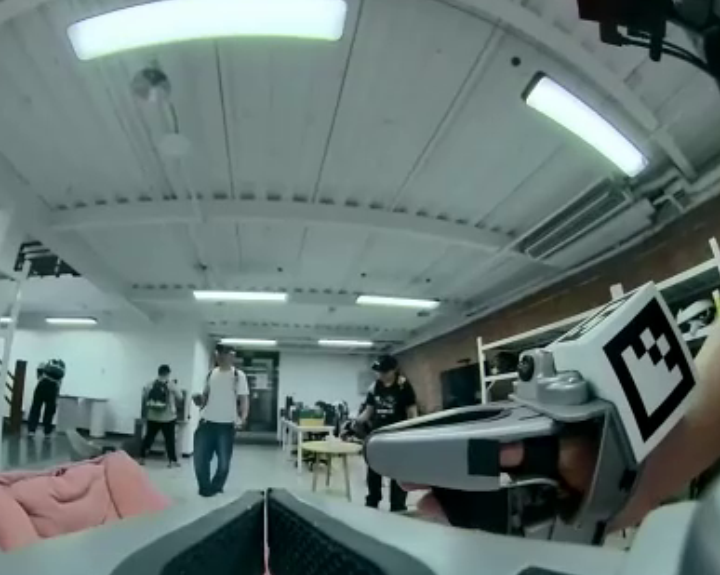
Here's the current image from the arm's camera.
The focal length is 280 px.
What is the depth value of the pink chair, in feet? Roughly is fine. Reply in plain English.

It's about 1 foot away.

